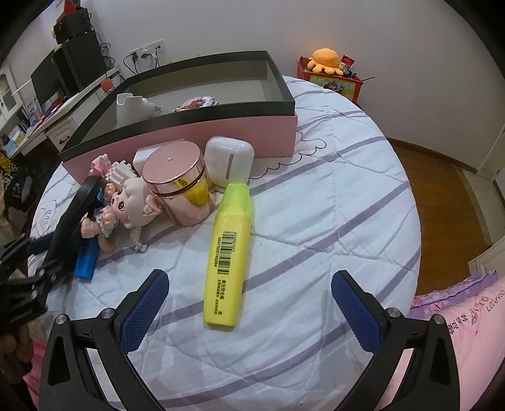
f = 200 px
(1) Suppose the image were accidentally flipped top-to-bottom. On which side of centre would the rose-gold jar then be, right or left?
Solution: left
(2) To hold on to the rose-gold jar with a single half-width crop, which side should I cut away, left or right?
Solution: right
